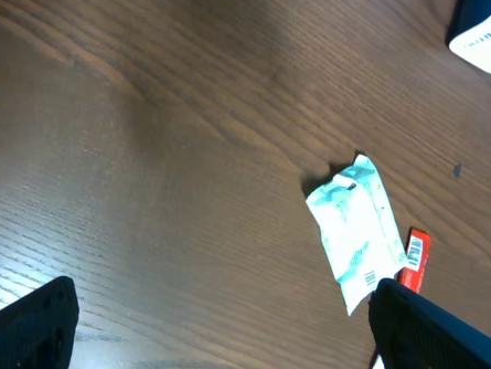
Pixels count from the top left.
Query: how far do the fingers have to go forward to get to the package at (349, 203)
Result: about 20.2 centimetres
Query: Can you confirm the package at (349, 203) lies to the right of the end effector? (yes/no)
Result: yes
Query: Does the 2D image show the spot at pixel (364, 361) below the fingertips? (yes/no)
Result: yes
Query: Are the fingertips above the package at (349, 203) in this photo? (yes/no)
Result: no
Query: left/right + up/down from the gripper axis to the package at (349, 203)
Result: right: 11.4 centimetres; down: 9.4 centimetres
